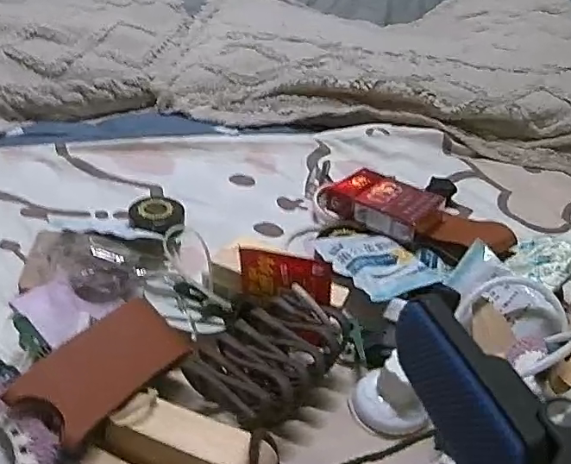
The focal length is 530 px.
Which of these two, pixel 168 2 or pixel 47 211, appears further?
pixel 168 2

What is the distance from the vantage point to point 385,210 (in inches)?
16.44

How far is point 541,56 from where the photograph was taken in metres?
0.650

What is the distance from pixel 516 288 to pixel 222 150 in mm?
337

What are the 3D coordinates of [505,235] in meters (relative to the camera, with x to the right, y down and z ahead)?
(0.172, 0.008, 0.391)

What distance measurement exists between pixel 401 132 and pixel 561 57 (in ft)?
0.936

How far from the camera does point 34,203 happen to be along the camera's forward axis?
1.439 ft

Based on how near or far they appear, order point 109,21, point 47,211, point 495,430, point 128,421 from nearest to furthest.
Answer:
point 495,430, point 128,421, point 47,211, point 109,21

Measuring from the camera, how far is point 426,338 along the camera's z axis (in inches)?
4.16

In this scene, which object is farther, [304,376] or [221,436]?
[304,376]

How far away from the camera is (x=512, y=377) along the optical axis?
0.287 ft

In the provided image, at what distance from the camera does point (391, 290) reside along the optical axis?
1.161ft

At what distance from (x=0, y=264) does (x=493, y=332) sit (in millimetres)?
356

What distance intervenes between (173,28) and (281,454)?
2.191ft

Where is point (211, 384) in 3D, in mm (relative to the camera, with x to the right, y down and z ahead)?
(-34, 77, 258)

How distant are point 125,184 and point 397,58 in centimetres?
40.5

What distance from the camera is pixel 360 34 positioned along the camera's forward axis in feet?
2.432

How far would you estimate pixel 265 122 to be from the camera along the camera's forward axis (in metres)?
0.617

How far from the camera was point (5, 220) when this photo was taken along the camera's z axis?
40.9 cm

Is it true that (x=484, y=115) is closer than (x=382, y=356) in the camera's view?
No

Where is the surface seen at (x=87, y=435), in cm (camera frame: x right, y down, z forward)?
(-8.9, 10.2, 23.1)

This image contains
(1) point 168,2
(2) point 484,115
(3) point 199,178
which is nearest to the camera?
(3) point 199,178

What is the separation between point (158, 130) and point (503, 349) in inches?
16.72
